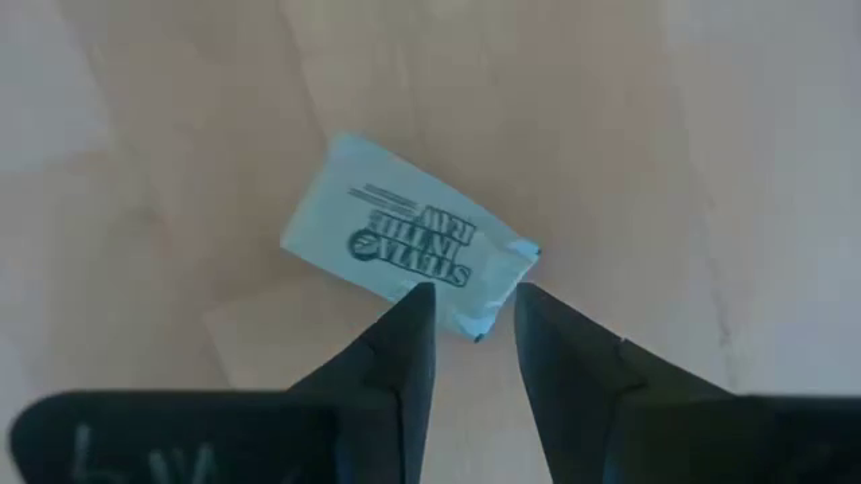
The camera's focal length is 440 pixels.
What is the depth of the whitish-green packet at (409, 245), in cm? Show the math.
Actual size ≈ 3.4 cm
Edge pixels: (382, 296), (444, 183)
Size in the image = √((444 − 382)² + (296 − 183)²) = 129 px
Distance = focal length × actual size / size in the image = 440 × 3.4 / 129 = 11.6 cm
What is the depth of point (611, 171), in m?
0.12
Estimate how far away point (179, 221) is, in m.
0.11
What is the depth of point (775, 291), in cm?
12.8
